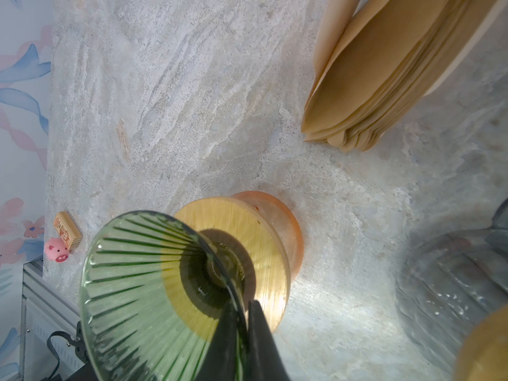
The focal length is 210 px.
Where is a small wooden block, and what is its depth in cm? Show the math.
Pixel: (69, 232)
Edges: (57, 213), (77, 246)
Apparent size = sqrt((77 - 57)^2 + (246 - 213)^2) = 39 px
Actual size ≈ 6.5 cm
Depth = focal length * actual size / apparent size = 210 * 6.5 / 39 = 35.0 cm
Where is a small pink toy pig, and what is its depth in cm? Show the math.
Pixel: (56, 251)
Edges: (48, 239), (62, 261)
Apparent size = sqrt((62 - 48)^2 + (261 - 239)^2) = 26 px
Actual size ≈ 4.6 cm
Depth = focal length * actual size / apparent size = 210 * 4.6 / 26 = 37.2 cm
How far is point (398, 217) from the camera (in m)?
0.187
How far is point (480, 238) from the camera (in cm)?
14.7
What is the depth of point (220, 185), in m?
0.258
